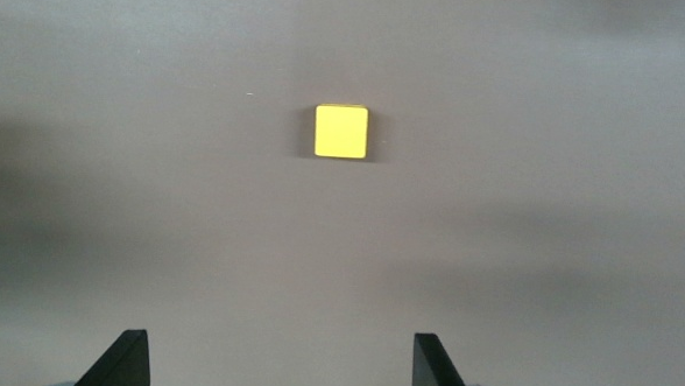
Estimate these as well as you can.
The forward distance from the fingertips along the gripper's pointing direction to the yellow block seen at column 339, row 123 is 28.4 cm.
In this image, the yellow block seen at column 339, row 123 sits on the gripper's right.
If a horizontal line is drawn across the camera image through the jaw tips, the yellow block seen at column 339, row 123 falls above it.
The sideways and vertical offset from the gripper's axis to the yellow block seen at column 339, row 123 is 3.7 cm to the right and 8.3 cm up.
